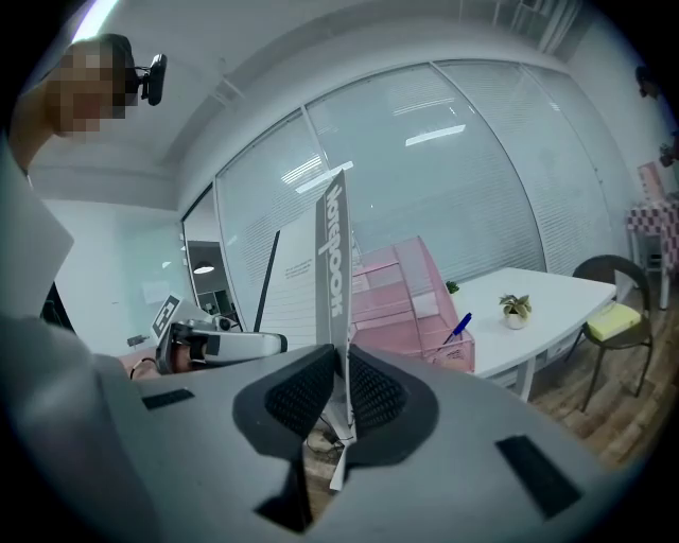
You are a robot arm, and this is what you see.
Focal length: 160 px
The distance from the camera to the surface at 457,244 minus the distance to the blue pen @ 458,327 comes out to 464 mm.
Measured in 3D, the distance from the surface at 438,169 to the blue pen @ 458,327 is 851 mm.
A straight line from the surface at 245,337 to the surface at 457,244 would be 920 mm long.
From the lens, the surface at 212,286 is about 3581 mm away.
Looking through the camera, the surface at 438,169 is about 702 mm away.
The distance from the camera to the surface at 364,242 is 869 mm.
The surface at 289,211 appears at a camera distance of 1024 mm.
